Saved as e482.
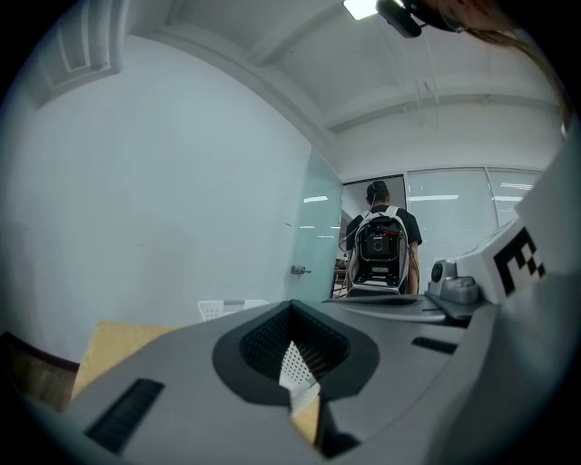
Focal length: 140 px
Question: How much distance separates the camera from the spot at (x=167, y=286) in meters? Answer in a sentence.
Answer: Along the camera's viewing axis, the spot at (x=167, y=286) is 0.62 metres out.

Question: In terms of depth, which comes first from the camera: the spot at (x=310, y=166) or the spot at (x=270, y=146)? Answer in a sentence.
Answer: Of the spot at (x=270, y=146) and the spot at (x=310, y=166), the one nearer the lens is the spot at (x=270, y=146).

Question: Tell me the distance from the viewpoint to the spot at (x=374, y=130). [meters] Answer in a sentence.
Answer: In this image, the depth of the spot at (x=374, y=130) is roughly 1.82 metres.

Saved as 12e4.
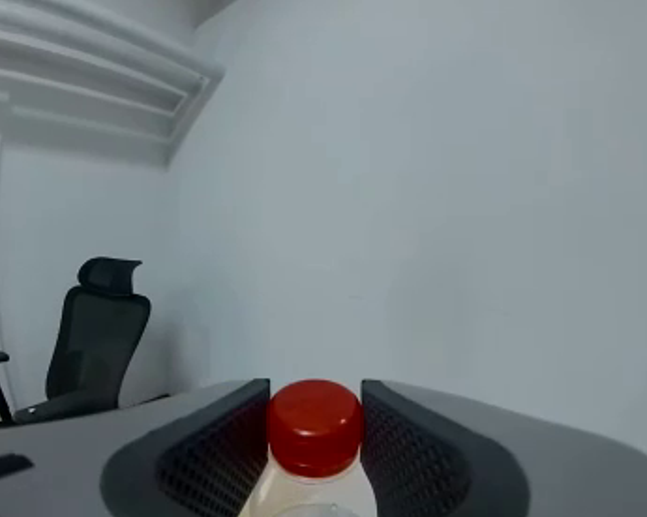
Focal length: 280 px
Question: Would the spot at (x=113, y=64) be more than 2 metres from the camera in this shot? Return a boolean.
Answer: false

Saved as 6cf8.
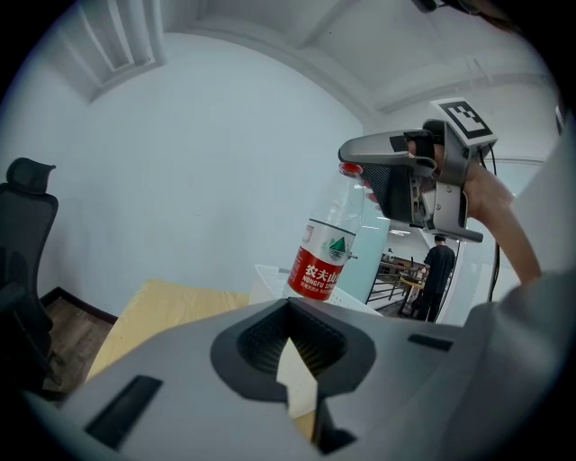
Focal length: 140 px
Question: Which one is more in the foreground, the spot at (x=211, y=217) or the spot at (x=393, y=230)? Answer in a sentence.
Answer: For the spot at (x=211, y=217) versus the spot at (x=393, y=230), closer to the camera is the spot at (x=211, y=217).

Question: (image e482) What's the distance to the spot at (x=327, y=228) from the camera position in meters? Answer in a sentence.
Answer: In camera coordinates, the spot at (x=327, y=228) has a depth of 1.70 metres.

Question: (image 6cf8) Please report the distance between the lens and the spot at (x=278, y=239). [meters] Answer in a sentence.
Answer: The z-distance from the camera to the spot at (x=278, y=239) is 0.99 metres.

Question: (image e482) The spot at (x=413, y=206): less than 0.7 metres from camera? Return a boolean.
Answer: false

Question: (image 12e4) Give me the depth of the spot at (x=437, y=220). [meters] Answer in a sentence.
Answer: Looking through the camera, the spot at (x=437, y=220) is about 0.78 metres away.

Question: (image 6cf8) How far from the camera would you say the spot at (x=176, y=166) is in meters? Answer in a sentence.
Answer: From where the picture was taken, the spot at (x=176, y=166) is about 0.63 metres away.

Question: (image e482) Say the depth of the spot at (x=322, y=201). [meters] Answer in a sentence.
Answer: Seen from the camera, the spot at (x=322, y=201) lies at a depth of 1.65 metres.

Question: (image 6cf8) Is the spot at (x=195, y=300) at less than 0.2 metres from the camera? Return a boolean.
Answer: false

